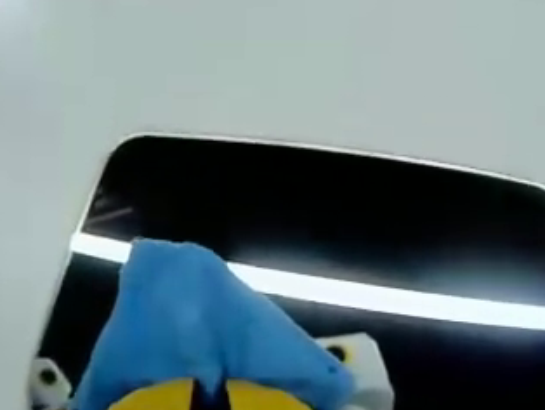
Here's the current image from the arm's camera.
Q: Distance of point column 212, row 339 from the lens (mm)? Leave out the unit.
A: 112
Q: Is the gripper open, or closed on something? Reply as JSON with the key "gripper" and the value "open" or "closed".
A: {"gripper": "closed"}
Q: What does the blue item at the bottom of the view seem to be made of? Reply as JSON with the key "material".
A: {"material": "fabric"}
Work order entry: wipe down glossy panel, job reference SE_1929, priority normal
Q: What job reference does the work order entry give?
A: SE_1929
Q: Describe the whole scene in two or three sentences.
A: A gripper with yellow fingertips holds a blue cloth over a glossy black panel with rounded corners and a thin pale edge. A bright white band of light is reflected across the panel. The surface around it is plain and pale grey.
